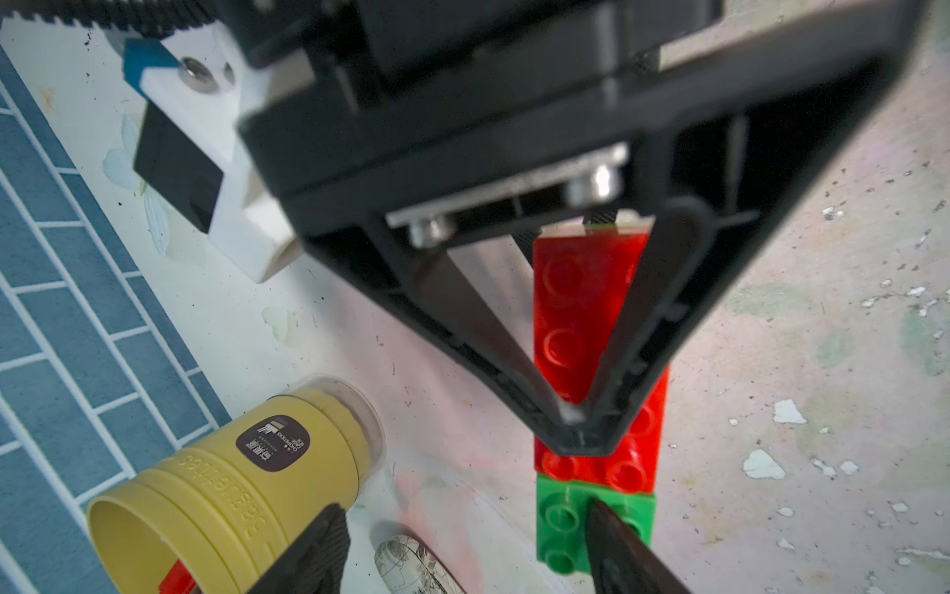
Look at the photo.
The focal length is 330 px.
The gap between the jaw tips and the yellow cup at (231, 489) is about 158 millimeters.
The left/right gap between the gripper fingers and the green top brick at (563, 519) measures 29 millimeters to the right.
Relative to where the jaws point in the wrist view, the green top brick at (563, 519) is 6 millimeters down.
